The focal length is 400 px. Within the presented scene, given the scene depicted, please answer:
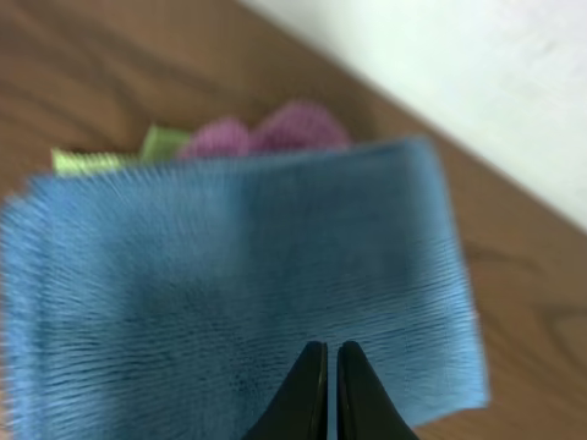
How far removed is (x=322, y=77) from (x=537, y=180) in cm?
21.9

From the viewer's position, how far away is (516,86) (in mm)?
284

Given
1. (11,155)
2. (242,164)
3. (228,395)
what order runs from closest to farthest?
(228,395) → (242,164) → (11,155)

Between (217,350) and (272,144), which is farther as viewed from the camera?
(272,144)

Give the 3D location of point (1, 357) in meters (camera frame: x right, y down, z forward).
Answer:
(-0.136, 0.065, 0.198)

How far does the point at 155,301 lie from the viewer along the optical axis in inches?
5.19

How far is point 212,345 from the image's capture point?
0.13 m

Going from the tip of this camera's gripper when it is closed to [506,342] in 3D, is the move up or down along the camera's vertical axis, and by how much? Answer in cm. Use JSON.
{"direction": "down", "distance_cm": 6.5}

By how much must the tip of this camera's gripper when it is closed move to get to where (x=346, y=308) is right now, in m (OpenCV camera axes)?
(0.011, -0.002, 0.045)

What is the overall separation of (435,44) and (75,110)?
23.6 cm

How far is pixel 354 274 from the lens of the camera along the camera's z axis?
143 mm

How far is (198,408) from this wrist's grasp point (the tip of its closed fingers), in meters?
0.05

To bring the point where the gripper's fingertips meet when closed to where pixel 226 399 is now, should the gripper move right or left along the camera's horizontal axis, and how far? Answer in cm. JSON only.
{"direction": "left", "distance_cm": 2.9}

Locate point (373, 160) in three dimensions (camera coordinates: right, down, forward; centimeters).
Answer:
(3.1, -2.3, 15.3)

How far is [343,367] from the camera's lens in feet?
0.25

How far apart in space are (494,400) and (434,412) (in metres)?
0.19

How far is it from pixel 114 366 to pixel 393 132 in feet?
0.83

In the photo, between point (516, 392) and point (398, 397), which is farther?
point (516, 392)

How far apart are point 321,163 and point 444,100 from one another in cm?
20.6

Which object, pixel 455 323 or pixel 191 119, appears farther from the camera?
pixel 191 119

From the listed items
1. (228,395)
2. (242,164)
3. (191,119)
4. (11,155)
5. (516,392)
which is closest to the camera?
(228,395)

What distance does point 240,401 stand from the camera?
5.04 inches

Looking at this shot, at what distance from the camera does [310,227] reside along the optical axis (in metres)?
0.15

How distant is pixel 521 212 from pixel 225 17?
0.949ft

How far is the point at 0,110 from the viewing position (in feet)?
0.72

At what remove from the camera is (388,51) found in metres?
0.29

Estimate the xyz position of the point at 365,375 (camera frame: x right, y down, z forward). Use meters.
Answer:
(0.013, 0.029, 0.073)
